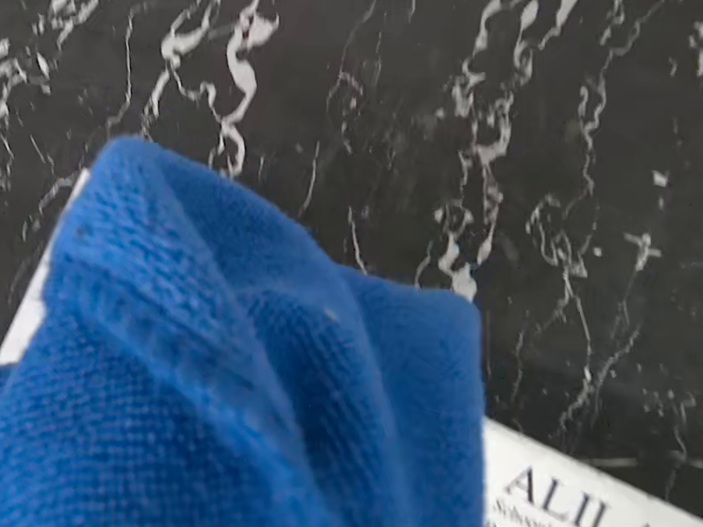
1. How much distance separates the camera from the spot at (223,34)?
About 34.4 centimeters from the camera.
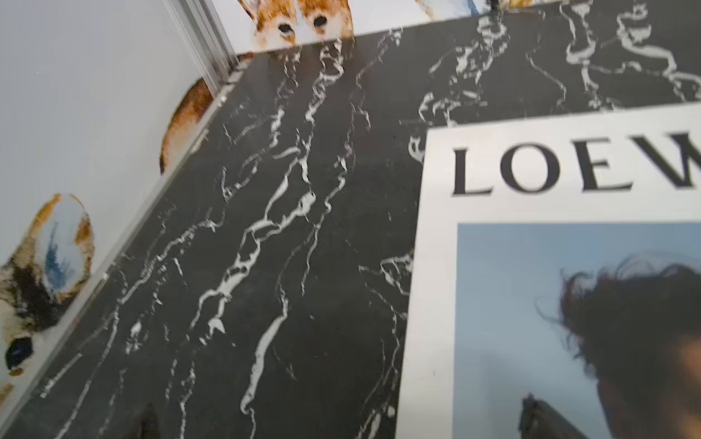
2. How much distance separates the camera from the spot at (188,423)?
About 18.8 centimeters from the camera.
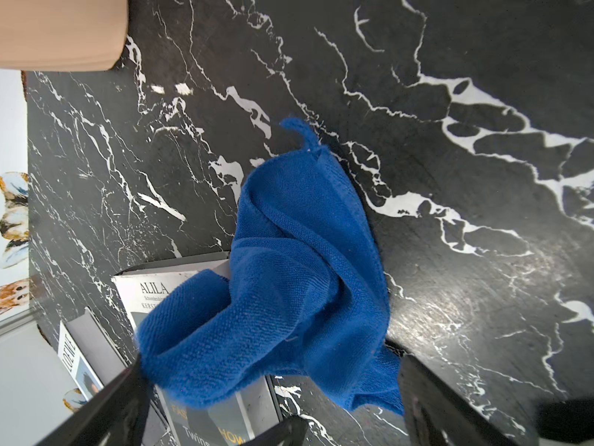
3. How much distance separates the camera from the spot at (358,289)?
About 16.6 centimeters from the camera.
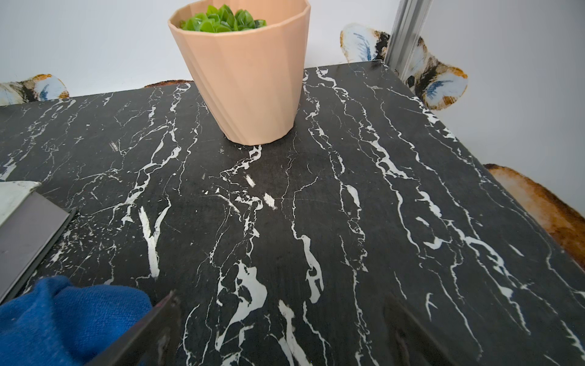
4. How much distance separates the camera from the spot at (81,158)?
About 27.0 centimeters from the camera.
